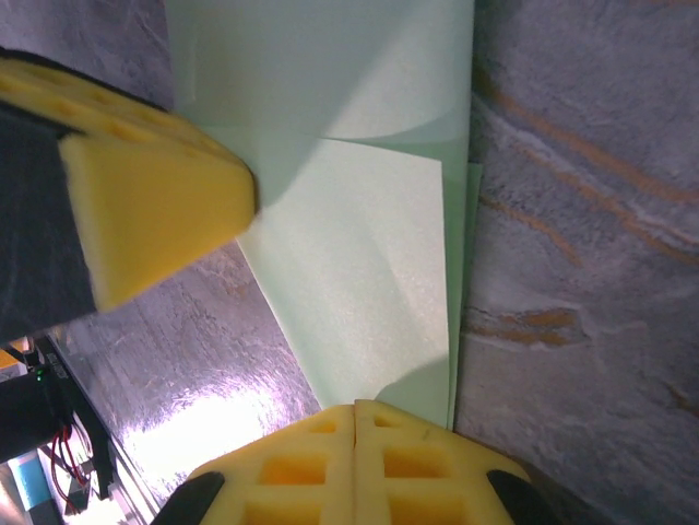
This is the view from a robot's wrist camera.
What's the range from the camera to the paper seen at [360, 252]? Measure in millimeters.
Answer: The camera is 82 mm from the paper seen at [360, 252].
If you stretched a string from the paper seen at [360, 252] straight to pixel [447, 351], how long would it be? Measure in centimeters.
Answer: Best guess: 2.4 cm.
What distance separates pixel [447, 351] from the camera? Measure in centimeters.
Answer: 7.3 cm.
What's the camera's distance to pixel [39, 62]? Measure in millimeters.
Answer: Roughly 106 mm.
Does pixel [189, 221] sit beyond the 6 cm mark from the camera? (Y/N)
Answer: Y.
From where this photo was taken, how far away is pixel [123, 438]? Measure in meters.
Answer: Approximately 0.266 m.
